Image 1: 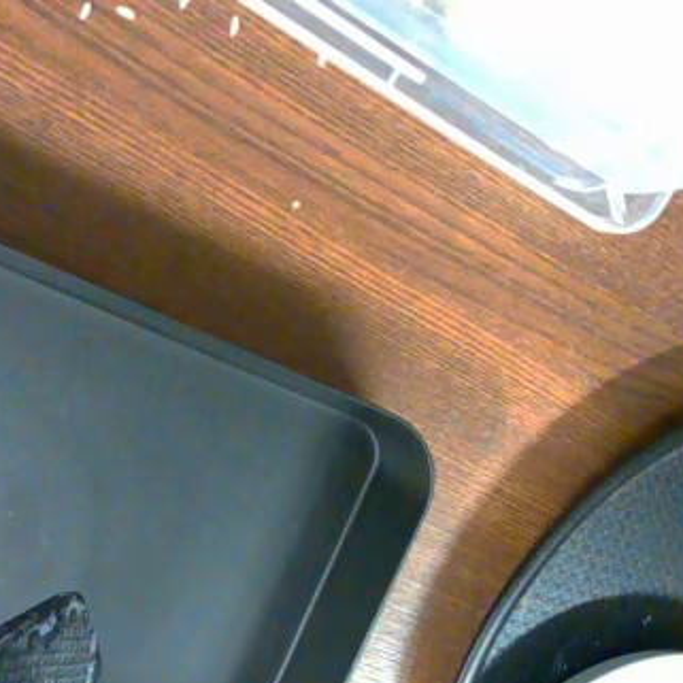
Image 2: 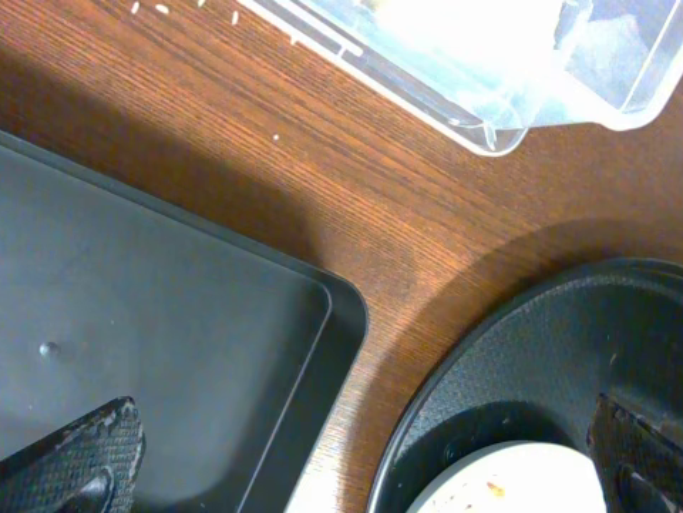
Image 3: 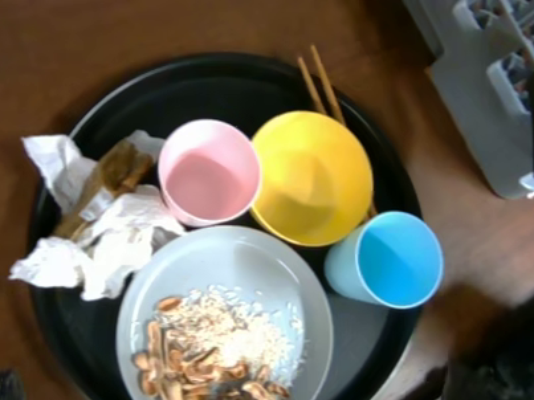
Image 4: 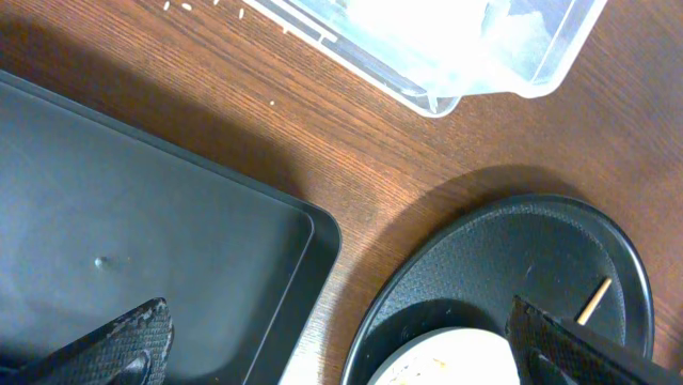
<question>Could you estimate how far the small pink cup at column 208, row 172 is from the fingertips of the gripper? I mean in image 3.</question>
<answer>about 29.2 cm</answer>
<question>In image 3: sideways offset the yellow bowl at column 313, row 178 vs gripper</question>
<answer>7.5 cm right</answer>
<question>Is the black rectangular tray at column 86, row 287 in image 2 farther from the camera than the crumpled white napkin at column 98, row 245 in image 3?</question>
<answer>no</answer>
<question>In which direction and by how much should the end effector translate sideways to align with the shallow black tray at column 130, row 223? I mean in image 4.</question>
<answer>14.0 cm left</answer>
